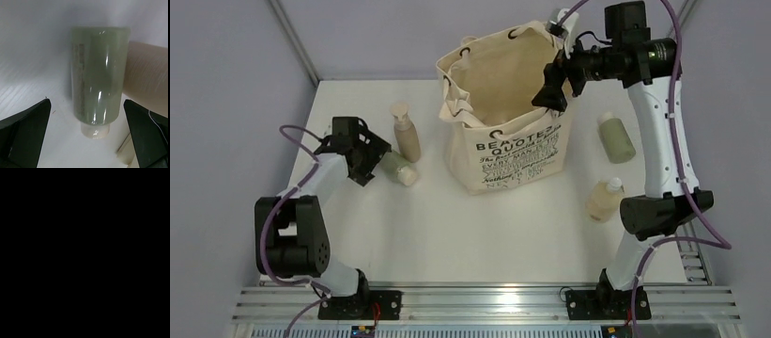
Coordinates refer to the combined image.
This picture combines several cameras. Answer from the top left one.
How far is it from the fingertips to the sage-green bottle near <96, 87>? In m, please. Roughly is fine. Return JSON.
Answer:
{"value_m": 0.02}
Robot, how far are your fingertips from the beige bottle near <159, 84>? In m, please. Roughly is fine. Return JSON.
Answer:
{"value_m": 0.08}
